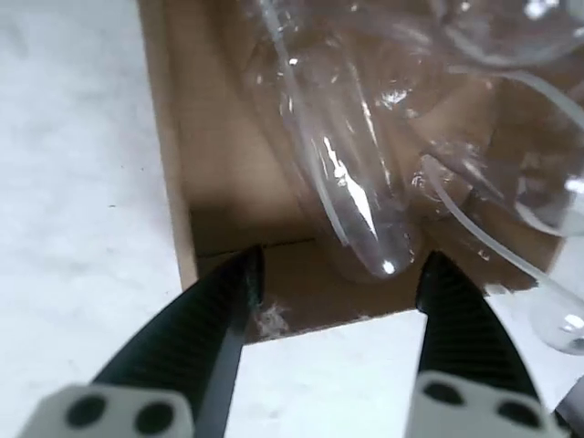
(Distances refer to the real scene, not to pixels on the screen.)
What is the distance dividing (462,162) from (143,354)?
0.168 metres

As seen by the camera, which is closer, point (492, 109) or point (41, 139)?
point (41, 139)

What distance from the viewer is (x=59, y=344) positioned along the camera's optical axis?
178mm

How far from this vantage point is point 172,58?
13.8 cm

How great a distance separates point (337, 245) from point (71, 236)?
108 millimetres

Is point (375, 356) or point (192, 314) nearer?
point (192, 314)

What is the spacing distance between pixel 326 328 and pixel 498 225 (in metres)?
0.104

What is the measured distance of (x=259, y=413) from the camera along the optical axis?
24.2 cm

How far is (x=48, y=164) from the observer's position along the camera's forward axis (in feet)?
0.470

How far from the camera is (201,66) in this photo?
0.143 m

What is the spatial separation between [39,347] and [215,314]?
119mm

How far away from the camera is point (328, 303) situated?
16.8 centimetres

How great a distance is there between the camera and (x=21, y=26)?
12.2 cm

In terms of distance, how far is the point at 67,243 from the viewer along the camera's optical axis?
159mm

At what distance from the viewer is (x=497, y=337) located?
9.7 centimetres

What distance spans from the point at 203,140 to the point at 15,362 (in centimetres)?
12.6

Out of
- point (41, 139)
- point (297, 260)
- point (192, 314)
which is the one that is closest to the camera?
point (192, 314)

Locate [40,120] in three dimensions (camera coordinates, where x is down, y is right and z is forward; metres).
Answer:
(-0.033, -0.086, 0.136)

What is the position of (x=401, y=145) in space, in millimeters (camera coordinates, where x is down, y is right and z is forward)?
(-33, 45, 184)

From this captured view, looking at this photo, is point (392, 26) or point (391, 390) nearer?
point (392, 26)

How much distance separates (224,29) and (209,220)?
73 mm

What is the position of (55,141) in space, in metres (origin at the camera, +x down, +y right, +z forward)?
(-0.026, -0.083, 0.140)

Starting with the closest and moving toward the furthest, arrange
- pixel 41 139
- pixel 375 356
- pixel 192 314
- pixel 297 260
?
pixel 192 314, pixel 41 139, pixel 297 260, pixel 375 356
